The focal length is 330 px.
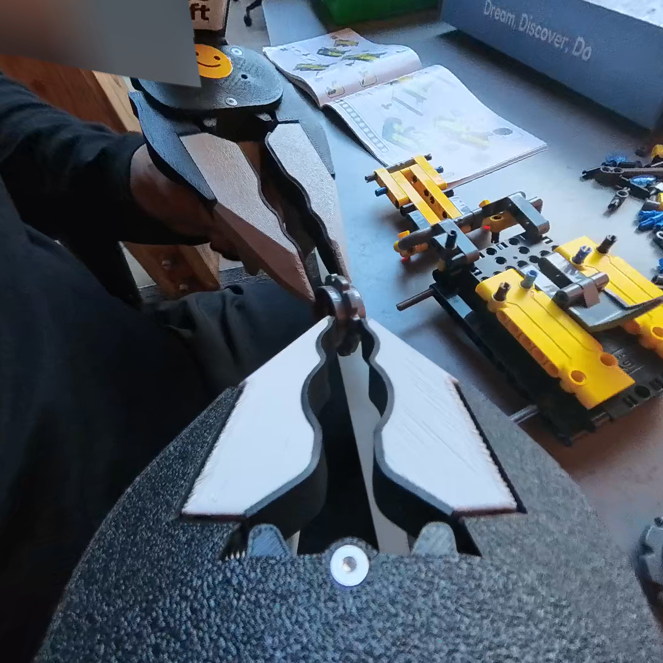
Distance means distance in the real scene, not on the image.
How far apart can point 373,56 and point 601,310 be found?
1.273 feet

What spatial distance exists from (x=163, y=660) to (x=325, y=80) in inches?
17.54

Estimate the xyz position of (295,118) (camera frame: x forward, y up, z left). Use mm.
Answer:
(198, 119, 18)

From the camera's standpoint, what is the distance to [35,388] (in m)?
0.158

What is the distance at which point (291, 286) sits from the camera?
16.4cm

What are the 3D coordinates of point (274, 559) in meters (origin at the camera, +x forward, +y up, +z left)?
(0.050, -0.037, 0.009)

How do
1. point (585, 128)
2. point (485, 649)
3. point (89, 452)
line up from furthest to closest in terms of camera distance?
point (585, 128) > point (89, 452) > point (485, 649)

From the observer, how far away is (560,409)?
13.6 cm

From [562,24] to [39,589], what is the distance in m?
0.521

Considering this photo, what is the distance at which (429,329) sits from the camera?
0.623 ft

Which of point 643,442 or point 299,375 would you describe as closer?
point 299,375

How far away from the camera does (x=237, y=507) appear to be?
0.063m

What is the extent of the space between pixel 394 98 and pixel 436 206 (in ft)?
0.559

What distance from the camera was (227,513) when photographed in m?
0.062

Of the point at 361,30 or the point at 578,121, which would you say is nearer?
the point at 578,121

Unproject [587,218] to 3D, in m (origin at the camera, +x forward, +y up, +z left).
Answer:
(0.226, 0.078, -0.181)

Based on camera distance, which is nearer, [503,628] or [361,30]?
[503,628]

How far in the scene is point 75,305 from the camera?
204mm

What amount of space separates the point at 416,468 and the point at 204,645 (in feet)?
0.150

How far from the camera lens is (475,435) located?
0.076m

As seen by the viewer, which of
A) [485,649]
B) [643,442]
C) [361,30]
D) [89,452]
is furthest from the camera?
[361,30]

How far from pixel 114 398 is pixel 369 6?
58.7cm

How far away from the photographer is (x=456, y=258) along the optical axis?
17.2 centimetres
